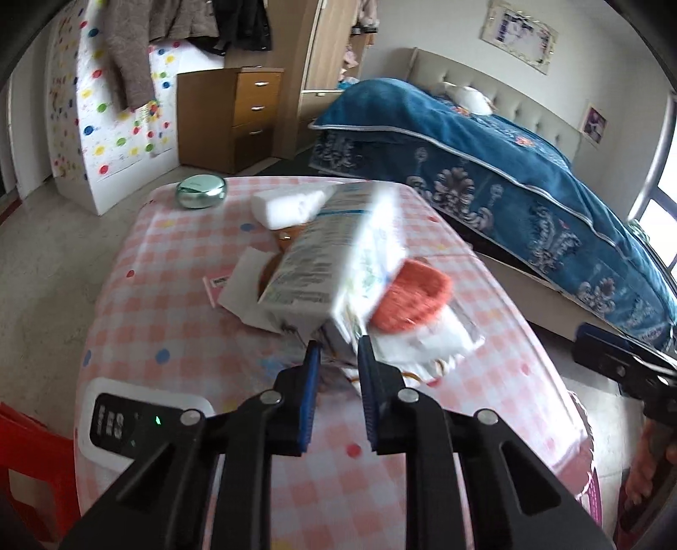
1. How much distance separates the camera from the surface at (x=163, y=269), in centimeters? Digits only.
20.0
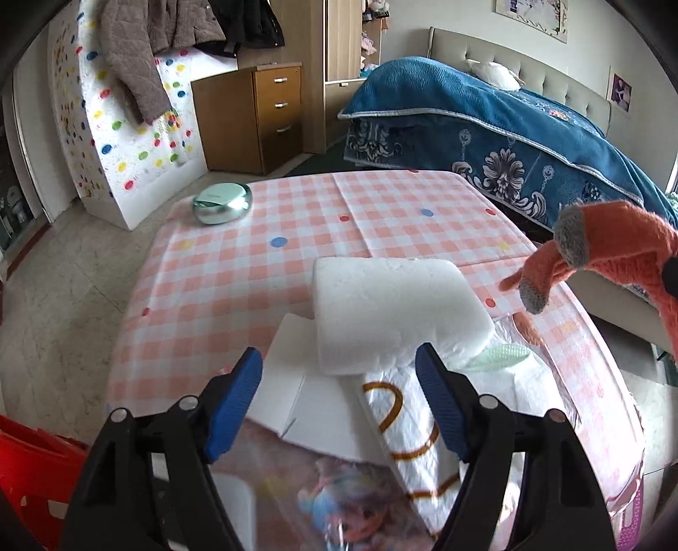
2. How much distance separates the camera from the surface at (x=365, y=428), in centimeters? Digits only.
12.0
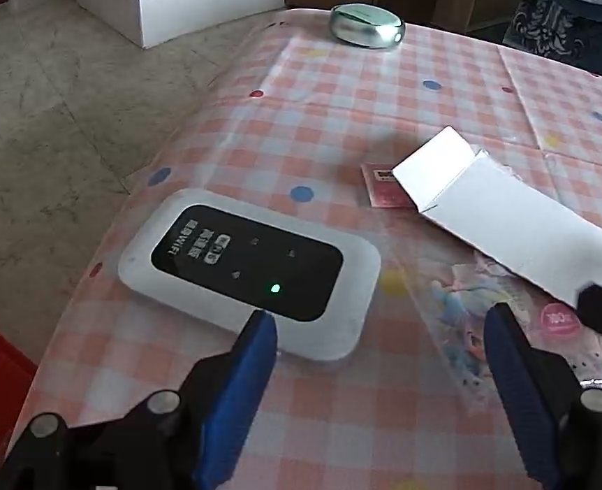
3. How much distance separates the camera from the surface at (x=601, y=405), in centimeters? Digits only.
6.2
